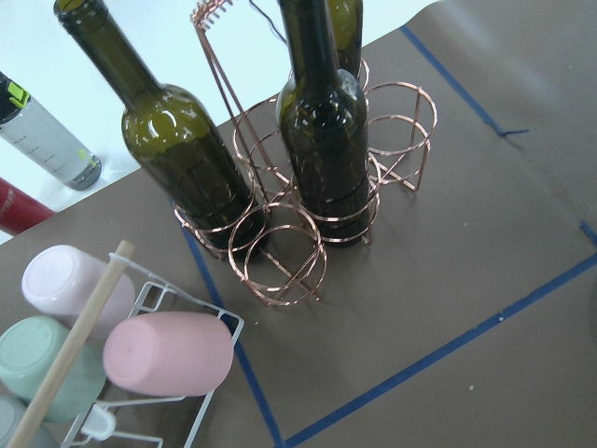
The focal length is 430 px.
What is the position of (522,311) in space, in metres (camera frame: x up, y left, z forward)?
(-0.089, -0.236, 0.458)

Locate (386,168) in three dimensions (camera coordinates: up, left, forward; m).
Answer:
(0.072, -0.109, 0.541)

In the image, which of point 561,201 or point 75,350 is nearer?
point 75,350

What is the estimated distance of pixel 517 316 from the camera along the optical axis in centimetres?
45.7

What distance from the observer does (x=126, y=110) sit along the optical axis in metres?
0.318

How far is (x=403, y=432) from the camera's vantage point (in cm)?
43.2

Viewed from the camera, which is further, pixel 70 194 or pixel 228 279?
pixel 70 194

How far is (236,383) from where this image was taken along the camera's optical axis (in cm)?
47.2

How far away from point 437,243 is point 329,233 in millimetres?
132

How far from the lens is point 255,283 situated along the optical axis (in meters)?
0.511

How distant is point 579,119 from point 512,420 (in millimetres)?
365

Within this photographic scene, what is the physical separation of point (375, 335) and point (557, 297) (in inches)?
7.71

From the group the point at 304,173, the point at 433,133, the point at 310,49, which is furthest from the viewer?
the point at 433,133

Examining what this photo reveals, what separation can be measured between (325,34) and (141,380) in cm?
27.9

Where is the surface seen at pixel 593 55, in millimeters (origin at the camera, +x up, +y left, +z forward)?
(223, -385, 562)

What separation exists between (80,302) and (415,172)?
390 millimetres

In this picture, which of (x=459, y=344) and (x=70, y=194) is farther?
(x=70, y=194)

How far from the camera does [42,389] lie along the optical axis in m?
0.294

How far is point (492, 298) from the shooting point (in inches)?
18.41

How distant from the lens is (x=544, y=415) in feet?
1.377

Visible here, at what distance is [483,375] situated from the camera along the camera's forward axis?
1.446 feet

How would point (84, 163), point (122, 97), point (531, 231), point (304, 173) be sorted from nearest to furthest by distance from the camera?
point (122, 97)
point (304, 173)
point (531, 231)
point (84, 163)

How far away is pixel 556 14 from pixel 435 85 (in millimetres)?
202
